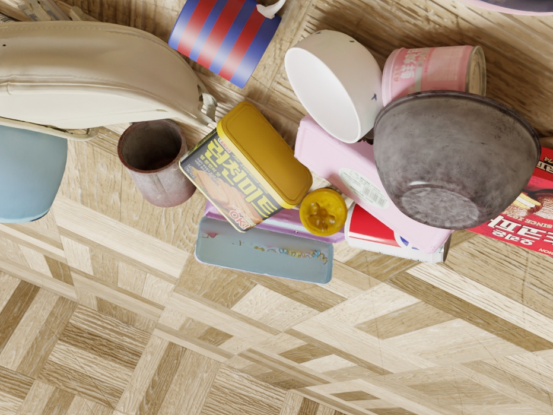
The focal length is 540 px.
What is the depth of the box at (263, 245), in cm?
78.8
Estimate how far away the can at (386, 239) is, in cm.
72.4
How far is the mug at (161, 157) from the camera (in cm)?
77.4
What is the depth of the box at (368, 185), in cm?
61.9
